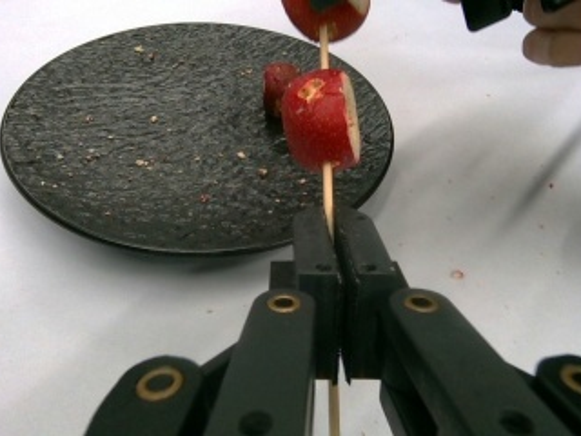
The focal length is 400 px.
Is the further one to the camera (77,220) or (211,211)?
(211,211)

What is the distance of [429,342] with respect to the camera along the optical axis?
60 mm

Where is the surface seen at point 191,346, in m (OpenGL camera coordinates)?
(-0.039, -0.051, -0.156)

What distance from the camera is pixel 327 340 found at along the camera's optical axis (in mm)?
80

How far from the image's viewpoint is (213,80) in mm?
260

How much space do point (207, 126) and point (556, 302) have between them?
0.668ft

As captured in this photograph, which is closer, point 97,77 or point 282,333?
point 282,333

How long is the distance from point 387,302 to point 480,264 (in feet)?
0.487

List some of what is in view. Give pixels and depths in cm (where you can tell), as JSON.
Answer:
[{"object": "skewer", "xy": [325, 193]}, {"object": "plate", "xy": [122, 137], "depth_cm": 21.4}]

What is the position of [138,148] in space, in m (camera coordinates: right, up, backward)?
(-0.081, 0.038, -0.211)

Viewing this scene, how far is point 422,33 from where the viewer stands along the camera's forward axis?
14.63 inches

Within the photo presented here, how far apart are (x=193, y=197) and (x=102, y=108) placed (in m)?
0.087

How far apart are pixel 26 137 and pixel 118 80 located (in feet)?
0.238

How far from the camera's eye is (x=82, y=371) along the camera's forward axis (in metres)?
0.145

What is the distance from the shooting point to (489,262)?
199 millimetres

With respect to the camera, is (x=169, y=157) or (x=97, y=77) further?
(x=97, y=77)

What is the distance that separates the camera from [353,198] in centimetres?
18.9

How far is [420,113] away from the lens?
283 mm
